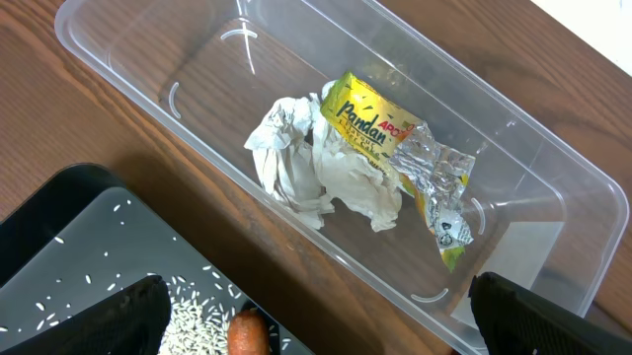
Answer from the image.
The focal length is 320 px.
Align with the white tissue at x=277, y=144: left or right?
Going by the photo, left.

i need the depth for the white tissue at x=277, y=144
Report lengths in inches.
Estimated at 8.6 in.

